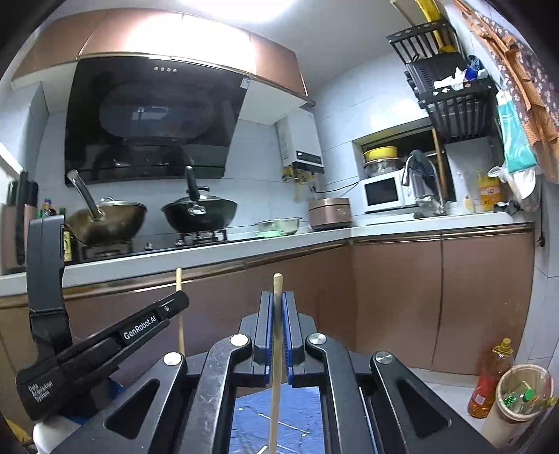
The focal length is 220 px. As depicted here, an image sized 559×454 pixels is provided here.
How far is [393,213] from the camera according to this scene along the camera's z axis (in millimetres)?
1294

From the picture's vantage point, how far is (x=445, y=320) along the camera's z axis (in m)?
0.652

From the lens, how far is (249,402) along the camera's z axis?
1.204ft

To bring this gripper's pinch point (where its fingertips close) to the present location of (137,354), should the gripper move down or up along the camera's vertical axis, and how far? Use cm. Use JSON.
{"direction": "down", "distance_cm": 24.4}

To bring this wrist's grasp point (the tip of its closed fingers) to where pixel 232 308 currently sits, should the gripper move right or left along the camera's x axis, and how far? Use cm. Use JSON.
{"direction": "left", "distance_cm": 12.7}

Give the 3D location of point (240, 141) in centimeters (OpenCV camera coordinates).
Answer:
(-23.7, -67.5, 130.4)

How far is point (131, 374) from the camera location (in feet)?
1.243

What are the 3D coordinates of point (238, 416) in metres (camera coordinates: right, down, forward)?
(-0.076, 0.348, 0.321)

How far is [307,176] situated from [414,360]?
1431mm

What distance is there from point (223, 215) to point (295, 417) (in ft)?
2.334

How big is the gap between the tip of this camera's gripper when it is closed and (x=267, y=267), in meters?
0.555

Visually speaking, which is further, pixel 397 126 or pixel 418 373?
pixel 397 126

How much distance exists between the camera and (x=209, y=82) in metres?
0.752

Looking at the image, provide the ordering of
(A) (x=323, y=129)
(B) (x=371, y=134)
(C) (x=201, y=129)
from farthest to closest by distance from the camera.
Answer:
1. (A) (x=323, y=129)
2. (B) (x=371, y=134)
3. (C) (x=201, y=129)

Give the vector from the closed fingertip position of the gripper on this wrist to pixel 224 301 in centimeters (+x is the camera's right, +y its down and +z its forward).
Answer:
(-14.9, 12.9, 44.9)

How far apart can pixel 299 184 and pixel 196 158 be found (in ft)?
2.755

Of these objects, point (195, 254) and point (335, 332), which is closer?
point (195, 254)

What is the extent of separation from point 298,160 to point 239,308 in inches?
45.05

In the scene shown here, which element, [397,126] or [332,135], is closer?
[397,126]

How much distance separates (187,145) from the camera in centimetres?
91.8

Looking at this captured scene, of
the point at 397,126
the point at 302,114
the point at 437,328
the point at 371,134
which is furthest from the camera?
the point at 302,114

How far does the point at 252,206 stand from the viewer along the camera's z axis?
52.47 inches

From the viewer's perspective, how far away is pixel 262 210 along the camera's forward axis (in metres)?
1.379

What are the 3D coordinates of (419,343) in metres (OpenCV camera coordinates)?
(0.658, 0.460, 0.750)

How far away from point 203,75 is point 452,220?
1.219 m

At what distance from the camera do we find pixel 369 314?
0.966m

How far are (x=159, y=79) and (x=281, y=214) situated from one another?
112.9 cm
